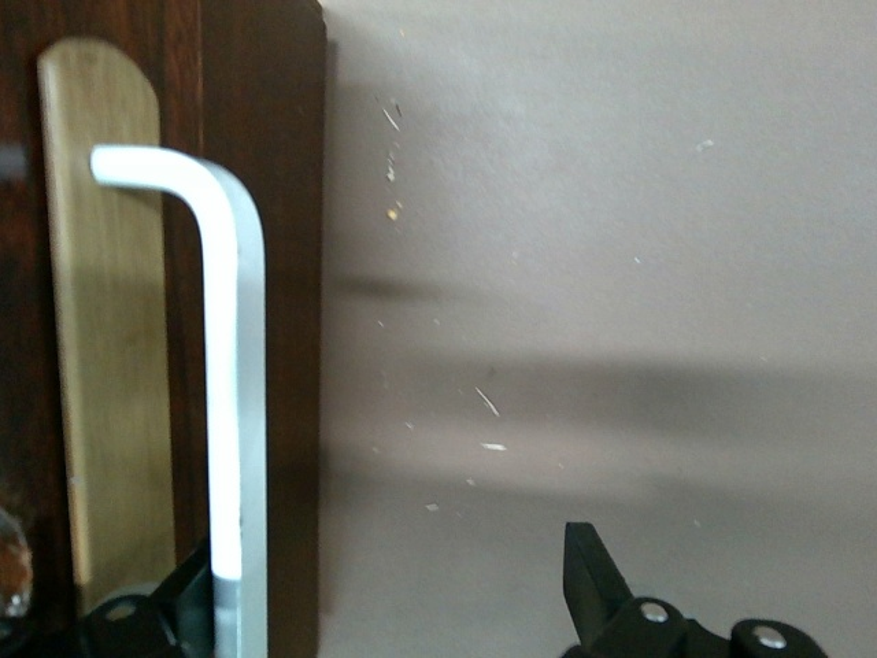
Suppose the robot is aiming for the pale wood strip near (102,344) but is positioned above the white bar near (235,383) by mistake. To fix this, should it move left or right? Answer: left
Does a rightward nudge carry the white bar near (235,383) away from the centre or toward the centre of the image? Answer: toward the centre
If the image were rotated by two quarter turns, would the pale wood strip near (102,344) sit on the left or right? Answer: right
